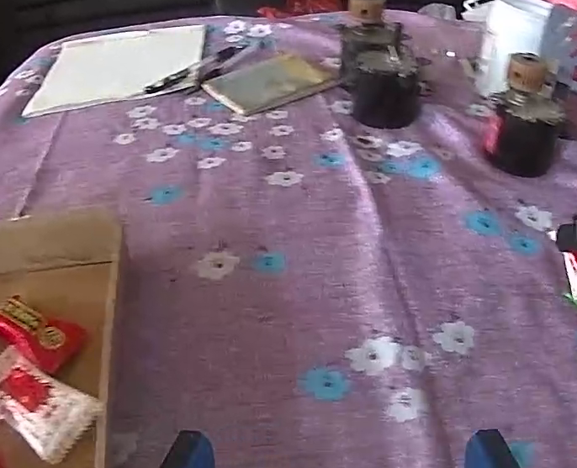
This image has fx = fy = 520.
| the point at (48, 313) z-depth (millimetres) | 282 |
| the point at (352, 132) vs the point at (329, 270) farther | point at (352, 132) |
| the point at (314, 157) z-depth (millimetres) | 403 |
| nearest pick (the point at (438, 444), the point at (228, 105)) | point at (438, 444) |
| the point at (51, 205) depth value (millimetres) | 365 |
